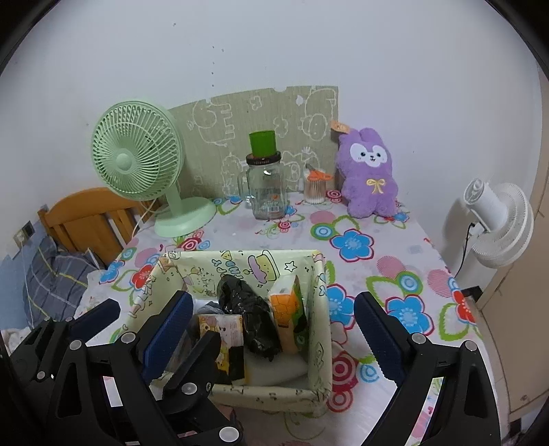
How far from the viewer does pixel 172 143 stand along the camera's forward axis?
0.318 m

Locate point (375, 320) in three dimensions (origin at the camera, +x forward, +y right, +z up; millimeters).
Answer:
(85, 48, -40)

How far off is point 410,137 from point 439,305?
0.446 meters

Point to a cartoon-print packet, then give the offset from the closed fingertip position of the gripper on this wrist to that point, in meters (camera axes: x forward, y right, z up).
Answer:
[225,329], offset (0.041, -0.043, -0.047)

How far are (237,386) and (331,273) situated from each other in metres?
0.237

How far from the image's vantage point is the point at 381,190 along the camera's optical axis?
399mm

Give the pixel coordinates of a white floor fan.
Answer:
(498, 223)

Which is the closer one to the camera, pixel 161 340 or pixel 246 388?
pixel 161 340

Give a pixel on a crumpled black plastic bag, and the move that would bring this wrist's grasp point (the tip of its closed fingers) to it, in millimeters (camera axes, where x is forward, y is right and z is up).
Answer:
(247, 309), offset (67, -26, -36)

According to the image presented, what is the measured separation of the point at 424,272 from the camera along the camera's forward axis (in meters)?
0.285

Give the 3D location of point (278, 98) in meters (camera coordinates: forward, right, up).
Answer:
(0.429, 0.014, 0.324)

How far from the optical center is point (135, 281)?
344mm

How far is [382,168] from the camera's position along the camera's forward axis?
398 mm

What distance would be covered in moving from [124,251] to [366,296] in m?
0.532

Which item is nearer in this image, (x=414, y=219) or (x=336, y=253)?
(x=336, y=253)

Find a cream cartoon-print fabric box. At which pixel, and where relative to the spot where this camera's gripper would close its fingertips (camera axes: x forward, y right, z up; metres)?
(321,329), offset (0.021, 0.037, -0.037)

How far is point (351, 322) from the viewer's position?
245 millimetres

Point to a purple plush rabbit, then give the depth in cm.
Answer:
[369, 172], 40.1 cm

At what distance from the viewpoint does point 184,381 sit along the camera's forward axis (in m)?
0.072

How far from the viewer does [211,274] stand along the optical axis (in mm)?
249

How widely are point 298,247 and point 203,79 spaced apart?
0.462 metres

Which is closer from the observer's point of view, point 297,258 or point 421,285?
point 297,258
